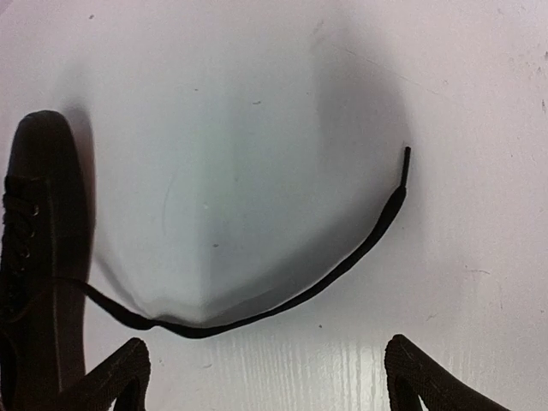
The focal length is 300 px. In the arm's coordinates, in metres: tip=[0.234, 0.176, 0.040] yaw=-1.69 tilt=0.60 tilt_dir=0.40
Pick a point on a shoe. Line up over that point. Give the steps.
Shoe: pixel (46, 240)
Spot straight below the gripper: (302, 314)
Offset right in the picture ≈ -0.161 m
Offset up in the picture ≈ 0.032 m
Picture right, in the arm's axes = (cos(yaw), sin(yaw)) = (cos(-1.69), sin(-1.69)) = (-0.119, -0.993)
Picture up, in the arm's axes = (-sin(yaw), cos(yaw)) = (0.993, -0.119)
Move = offset right × picture right + offset up × picture up = -0.161 × (-0.119, -0.993) + 0.032 × (0.993, -0.119) = (0.051, 0.156) m
New position = tip + move = (0.234, 0.176) + (0.051, 0.156) = (0.285, 0.332) m
Distance to move = √(0.051² + 0.156²) = 0.164 m
Lined up before the move (within 0.02 m)? 0.164 ≥ 0.02, so no
